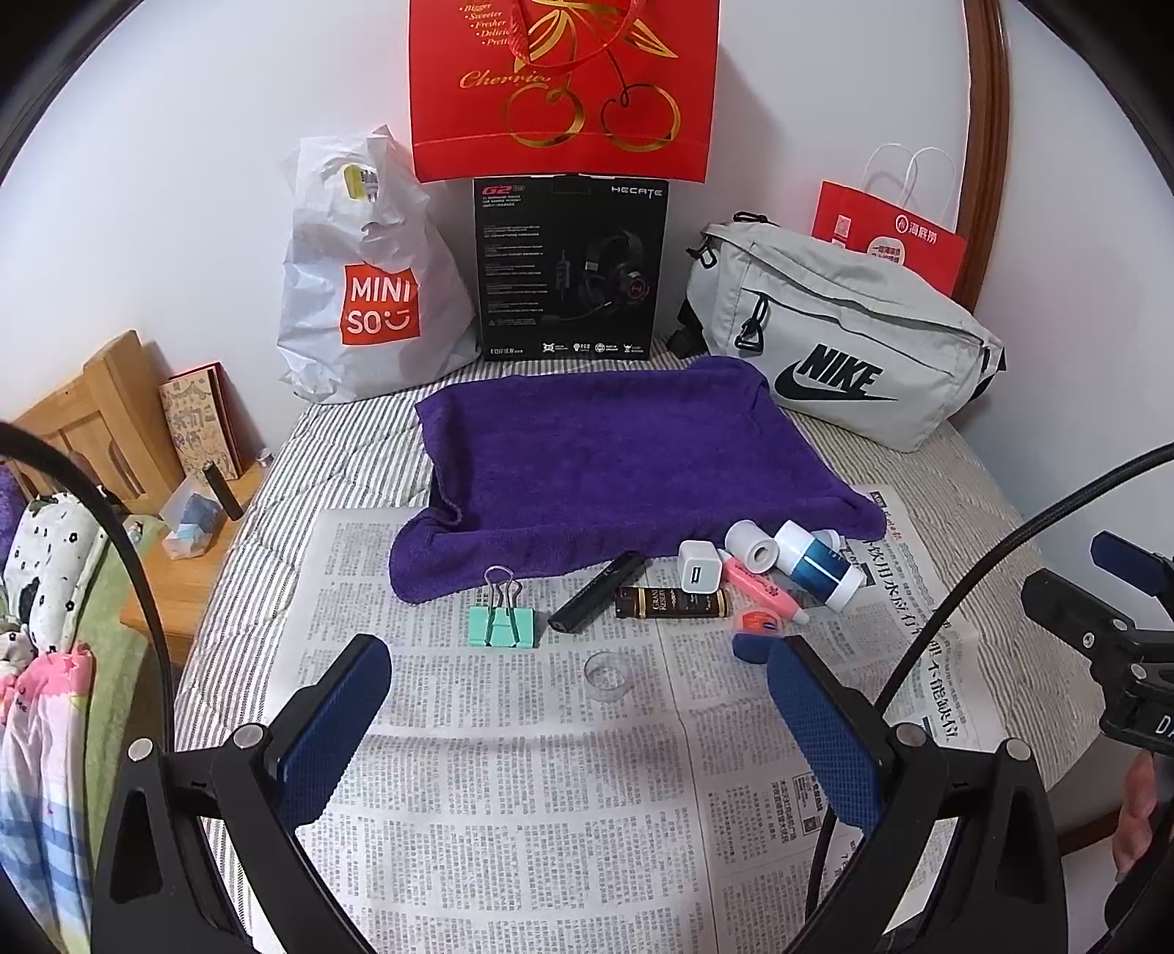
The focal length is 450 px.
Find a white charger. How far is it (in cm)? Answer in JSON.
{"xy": [699, 567], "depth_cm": 29.1}
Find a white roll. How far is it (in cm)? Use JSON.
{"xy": [753, 547], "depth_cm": 29.7}
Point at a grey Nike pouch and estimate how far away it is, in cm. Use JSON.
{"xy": [844, 338], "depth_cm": 40.1}
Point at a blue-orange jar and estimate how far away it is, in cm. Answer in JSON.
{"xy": [760, 632], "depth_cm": 26.3}
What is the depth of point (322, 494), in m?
0.374
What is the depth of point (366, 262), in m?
0.341
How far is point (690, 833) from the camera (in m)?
0.191
